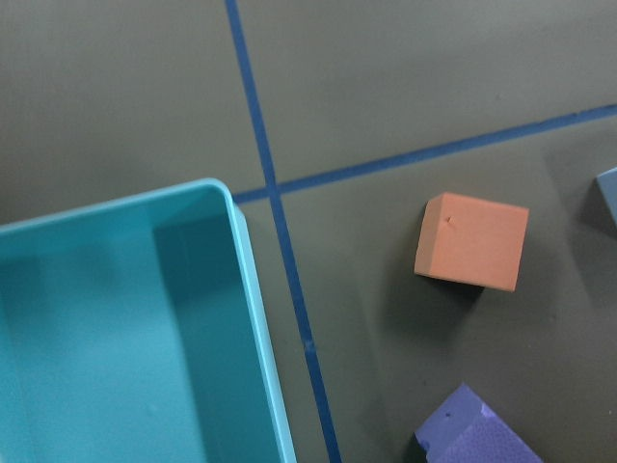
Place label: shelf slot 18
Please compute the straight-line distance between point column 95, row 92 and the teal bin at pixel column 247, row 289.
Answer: 24.9cm
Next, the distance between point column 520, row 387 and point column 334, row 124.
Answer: 27.6cm
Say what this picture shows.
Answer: It shows a teal bin and a few colored blocks on a grey surface with blue lines.
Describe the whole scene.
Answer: An empty teal bin sits at the lower left on a grey surface marked with crossing blue lines. To its right are an orange block and a purple block, with part of a blue object at the right edge. The blocks look a little worn along their edges.
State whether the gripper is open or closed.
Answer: No gripper is visible, so its state can't be told from this photo.
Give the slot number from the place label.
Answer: Slot 18
